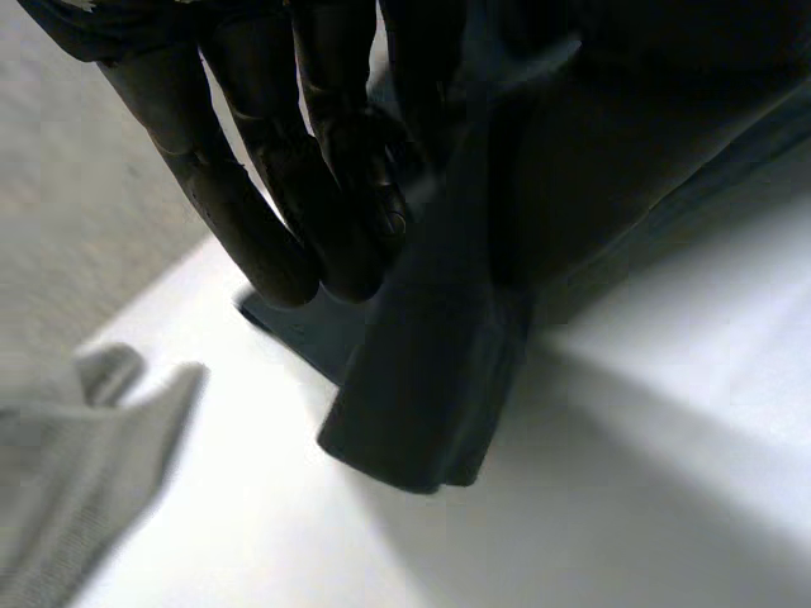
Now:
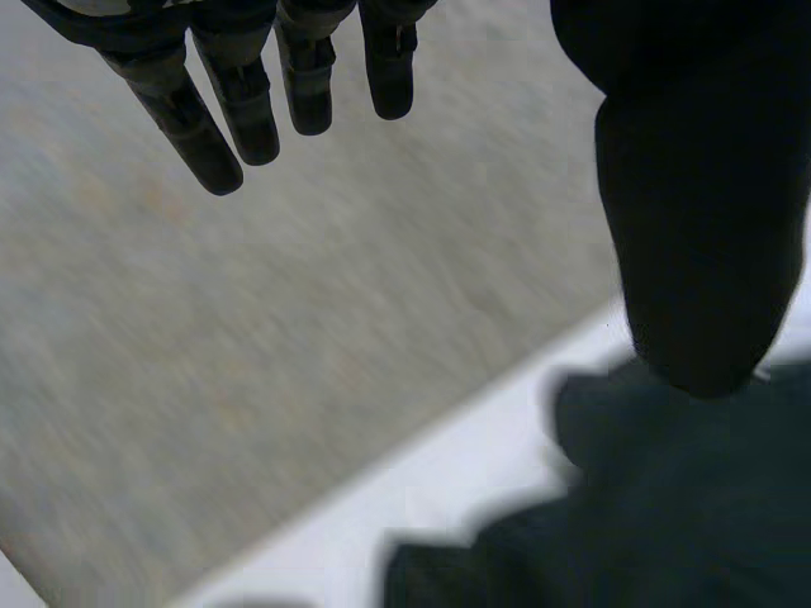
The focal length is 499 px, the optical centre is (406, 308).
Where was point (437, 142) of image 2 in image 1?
out of view
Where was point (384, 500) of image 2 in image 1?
[211, 256]
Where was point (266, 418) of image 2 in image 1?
[55, 192]
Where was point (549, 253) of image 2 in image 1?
out of view
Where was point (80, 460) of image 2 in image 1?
out of view
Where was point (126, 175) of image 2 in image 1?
out of view
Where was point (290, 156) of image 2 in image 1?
out of view
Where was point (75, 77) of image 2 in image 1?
out of view
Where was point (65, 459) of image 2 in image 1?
out of view
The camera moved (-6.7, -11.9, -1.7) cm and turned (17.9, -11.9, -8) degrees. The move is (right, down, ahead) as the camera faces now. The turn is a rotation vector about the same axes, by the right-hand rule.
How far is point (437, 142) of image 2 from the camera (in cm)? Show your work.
Same point in image 1: out of view, so can't triangulate
Estimated depth ≈ 61.8 cm
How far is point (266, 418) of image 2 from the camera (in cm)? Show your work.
Same point in image 1: (55, 192)
Lens distortion: small
Corrected for the turn = (55, 192) rotated by (-17.9, 11.9, 8) degrees = (206, 319)
Disparity in y = 319 − 418 = -99 px
Pixels from centre = 319 − 308 = 11 px
Depth = (focal length × move down − pixels from centre × move ahead) ÷ disparity = (499 × (-11.9) − 11 × (-1.7)) ÷ (-99) = (-5938.1 − (-18.7)) ÷ (-99) = -5919.4 ÷ (-99) = 59.8 cm
